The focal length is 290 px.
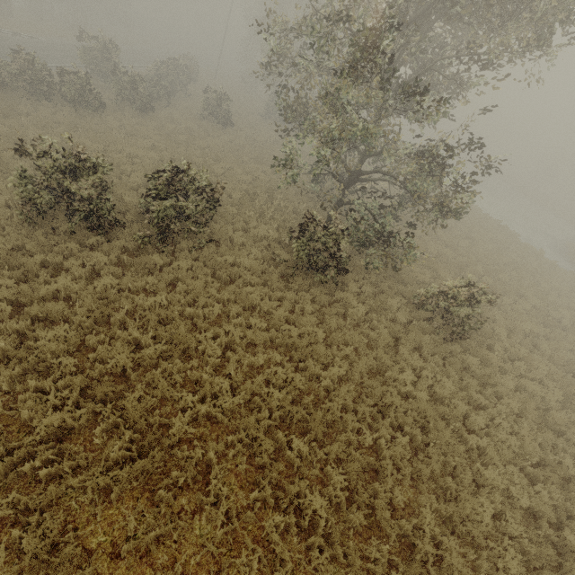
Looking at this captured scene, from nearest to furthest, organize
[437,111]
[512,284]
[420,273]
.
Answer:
1. [437,111]
2. [420,273]
3. [512,284]

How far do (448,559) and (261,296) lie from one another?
7739 millimetres

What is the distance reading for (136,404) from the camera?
5.96 m

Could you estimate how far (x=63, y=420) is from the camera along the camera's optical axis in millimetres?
5484

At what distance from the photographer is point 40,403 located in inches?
229

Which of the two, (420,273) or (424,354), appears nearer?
(424,354)

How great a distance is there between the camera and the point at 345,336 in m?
9.80

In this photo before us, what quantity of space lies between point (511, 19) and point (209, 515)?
48.3ft

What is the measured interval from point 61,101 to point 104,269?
17.1 meters

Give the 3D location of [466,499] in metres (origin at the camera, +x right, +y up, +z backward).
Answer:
(4.00, -4.75, -6.42)

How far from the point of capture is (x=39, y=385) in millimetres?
6055

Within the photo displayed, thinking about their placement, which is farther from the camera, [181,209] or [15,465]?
[181,209]

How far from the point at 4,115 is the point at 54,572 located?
1977 cm

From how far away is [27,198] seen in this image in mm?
8562

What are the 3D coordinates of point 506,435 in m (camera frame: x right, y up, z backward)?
(6.27, -4.23, -8.23)

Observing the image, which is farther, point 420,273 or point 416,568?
point 420,273

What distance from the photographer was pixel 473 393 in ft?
30.2

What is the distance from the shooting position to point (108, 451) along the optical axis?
5543 mm

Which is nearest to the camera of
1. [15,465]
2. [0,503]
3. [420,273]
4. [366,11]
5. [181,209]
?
[0,503]

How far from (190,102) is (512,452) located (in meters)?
34.3

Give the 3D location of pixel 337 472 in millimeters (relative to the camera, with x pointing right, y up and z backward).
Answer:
(1104, -4089, -6367)

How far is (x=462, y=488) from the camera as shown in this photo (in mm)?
6953
